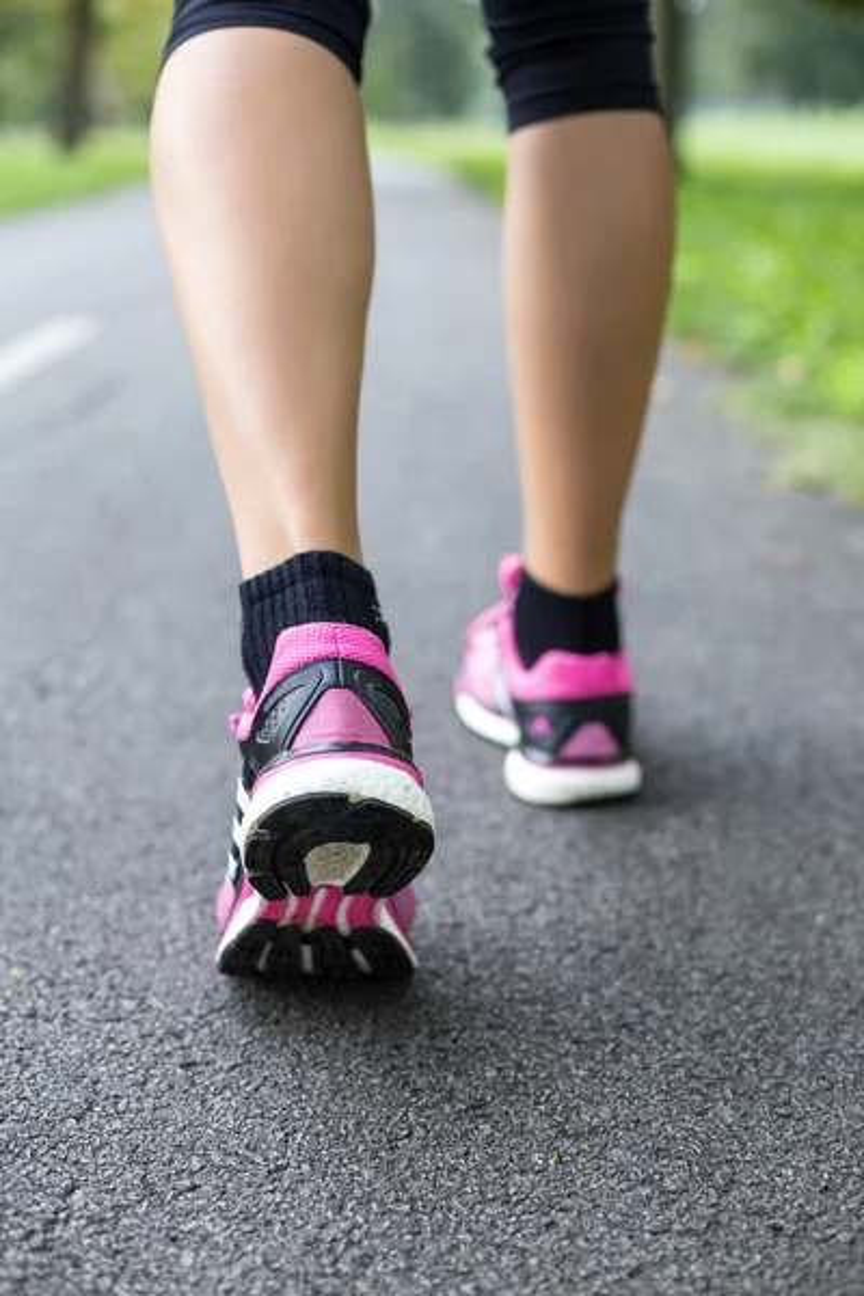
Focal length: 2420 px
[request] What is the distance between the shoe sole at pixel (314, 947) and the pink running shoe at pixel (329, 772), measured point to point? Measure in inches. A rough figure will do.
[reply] Approx. 5 in.
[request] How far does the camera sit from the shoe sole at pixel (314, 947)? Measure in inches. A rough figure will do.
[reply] Approx. 45 in.
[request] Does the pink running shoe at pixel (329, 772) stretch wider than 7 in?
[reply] No.
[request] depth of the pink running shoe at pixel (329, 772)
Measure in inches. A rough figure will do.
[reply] Approx. 41 in.
